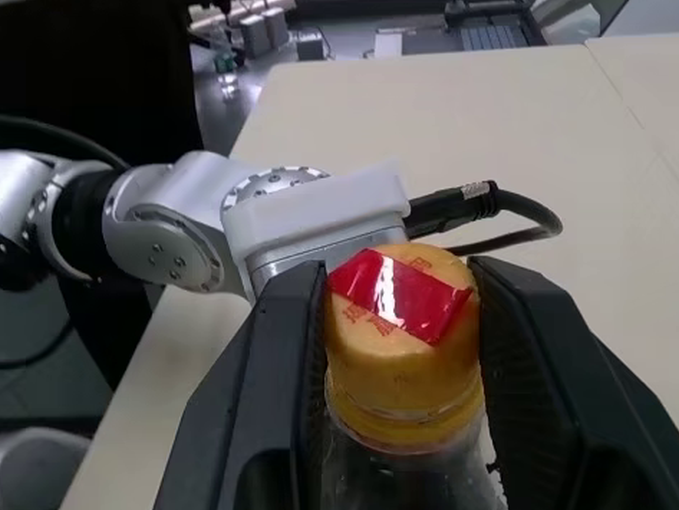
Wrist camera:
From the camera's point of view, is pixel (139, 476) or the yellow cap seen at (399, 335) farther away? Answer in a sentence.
Pixel (139, 476) lies farther out.

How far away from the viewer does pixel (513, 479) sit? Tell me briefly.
Depth: 3 in.

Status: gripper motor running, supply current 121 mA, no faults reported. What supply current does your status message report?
121 mA

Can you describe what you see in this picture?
A black two-fingered gripper is around a clear bottle with a yellow cap and a piece of red tape on it, with a silver robot arm and a pale tabletop behind.

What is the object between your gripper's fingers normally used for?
Holding liquids

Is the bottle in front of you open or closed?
It is closed, with its cap on.

